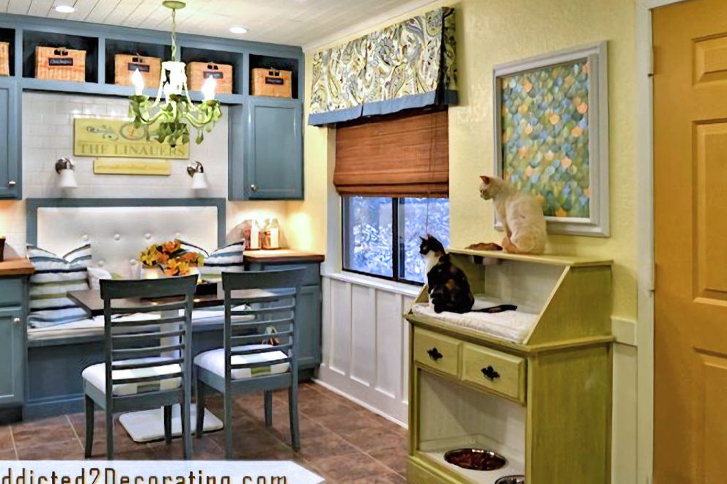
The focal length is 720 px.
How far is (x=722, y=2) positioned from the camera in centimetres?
250

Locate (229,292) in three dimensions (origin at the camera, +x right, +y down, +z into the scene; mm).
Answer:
(-694, 261, 3763)

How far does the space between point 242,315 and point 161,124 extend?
3.93 ft

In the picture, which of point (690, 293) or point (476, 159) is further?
point (476, 159)

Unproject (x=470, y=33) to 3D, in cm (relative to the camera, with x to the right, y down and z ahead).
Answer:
(56, -109, 374)

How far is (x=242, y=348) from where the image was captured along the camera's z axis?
445 cm

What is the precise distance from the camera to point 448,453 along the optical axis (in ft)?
11.4

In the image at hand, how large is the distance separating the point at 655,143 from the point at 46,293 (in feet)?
12.4

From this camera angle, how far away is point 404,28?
4133 millimetres

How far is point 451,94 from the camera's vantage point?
150 inches

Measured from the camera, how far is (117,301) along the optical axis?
12.5ft

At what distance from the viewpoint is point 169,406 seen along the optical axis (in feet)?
12.8

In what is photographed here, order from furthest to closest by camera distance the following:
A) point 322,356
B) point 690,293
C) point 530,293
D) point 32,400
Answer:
1. point 322,356
2. point 32,400
3. point 530,293
4. point 690,293

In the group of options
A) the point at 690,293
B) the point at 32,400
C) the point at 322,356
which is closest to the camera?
the point at 690,293

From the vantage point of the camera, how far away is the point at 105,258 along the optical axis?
518cm

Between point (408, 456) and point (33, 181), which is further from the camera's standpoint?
point (33, 181)

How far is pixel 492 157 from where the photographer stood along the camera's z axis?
3.61 metres

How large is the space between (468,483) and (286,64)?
3.69 metres

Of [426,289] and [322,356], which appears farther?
[322,356]

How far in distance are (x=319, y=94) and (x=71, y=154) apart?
1.77m

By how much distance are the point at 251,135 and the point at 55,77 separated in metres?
1.35

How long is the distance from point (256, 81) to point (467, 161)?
2231 millimetres

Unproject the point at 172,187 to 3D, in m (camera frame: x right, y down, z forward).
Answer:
(-1.42, -0.41, 5.43)
